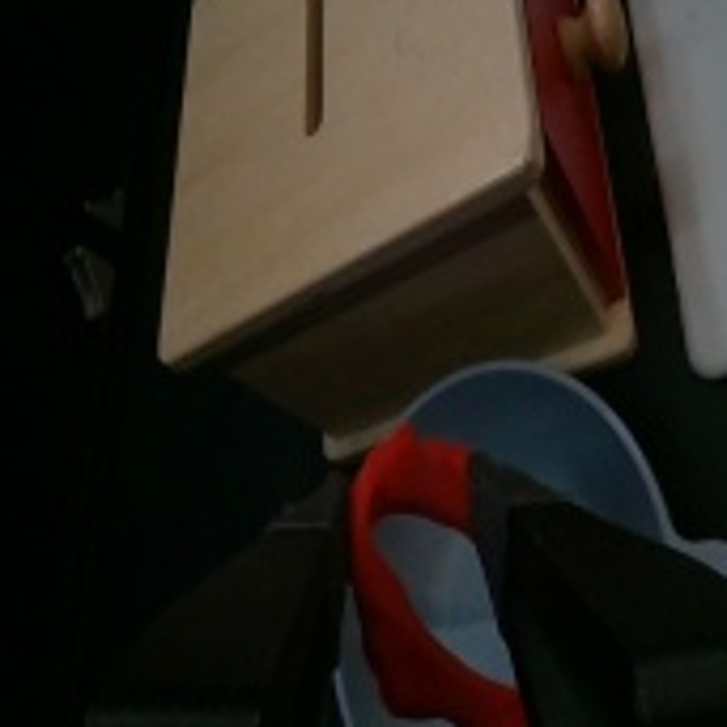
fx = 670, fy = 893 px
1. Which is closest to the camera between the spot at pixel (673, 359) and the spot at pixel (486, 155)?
The spot at pixel (486, 155), I think.
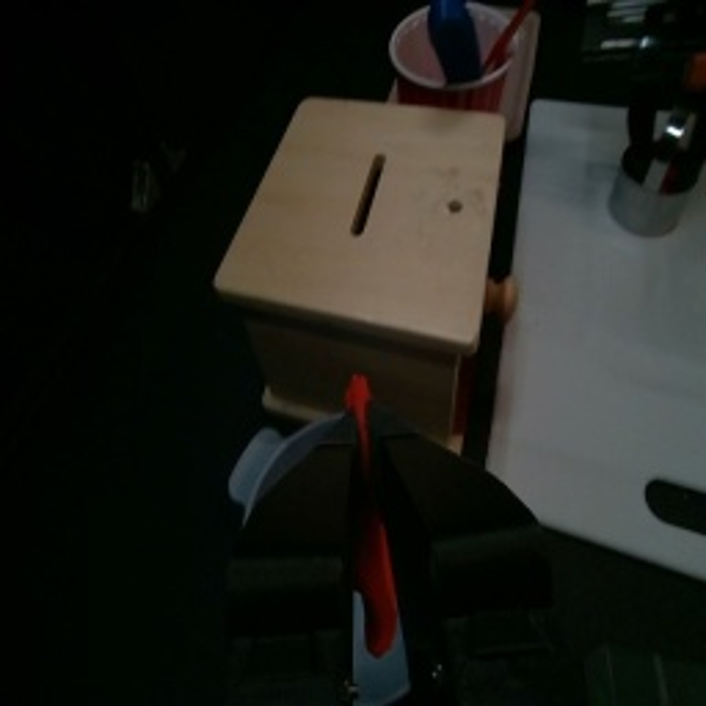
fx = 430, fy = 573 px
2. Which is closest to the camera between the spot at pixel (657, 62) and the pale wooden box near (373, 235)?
The pale wooden box near (373, 235), I think.
